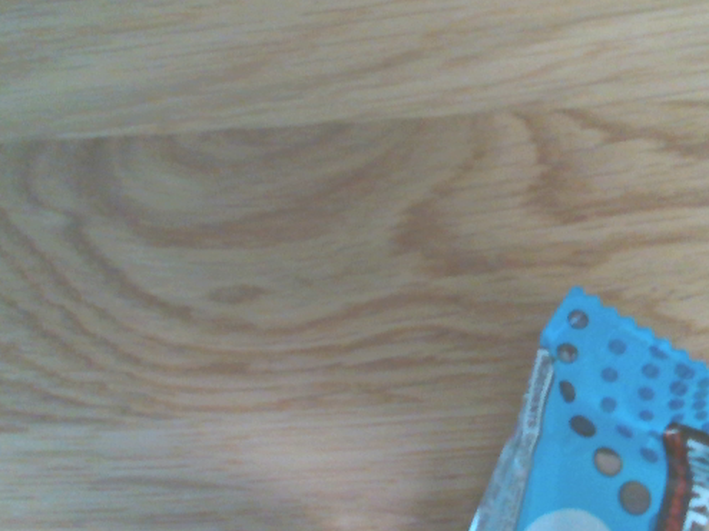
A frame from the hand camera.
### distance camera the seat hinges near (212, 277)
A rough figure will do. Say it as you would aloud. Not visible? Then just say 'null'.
null

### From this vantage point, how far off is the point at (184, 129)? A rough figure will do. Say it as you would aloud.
Fifteen centimetres

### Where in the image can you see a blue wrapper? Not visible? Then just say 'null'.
(616, 467)

